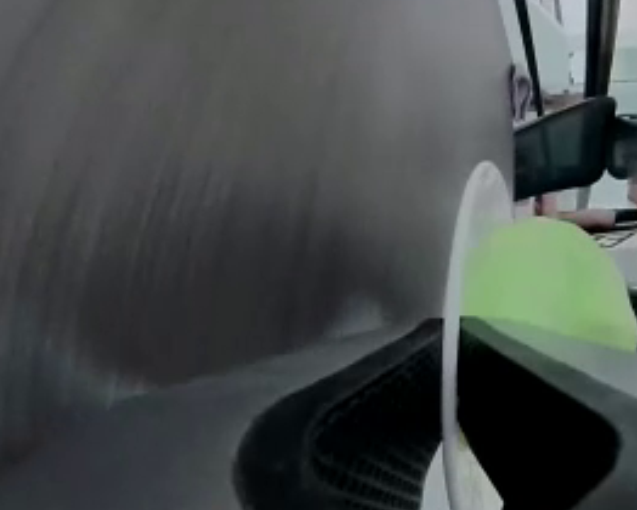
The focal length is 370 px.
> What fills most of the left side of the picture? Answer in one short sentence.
It is a smooth, shiny grey surface with streaky reflections.
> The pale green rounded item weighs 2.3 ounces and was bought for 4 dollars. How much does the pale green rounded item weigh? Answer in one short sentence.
It weighs 2.3 ounces.
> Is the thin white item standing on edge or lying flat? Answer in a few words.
Standing on edge
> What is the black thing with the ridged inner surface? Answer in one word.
Gripper
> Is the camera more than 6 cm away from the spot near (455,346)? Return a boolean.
True
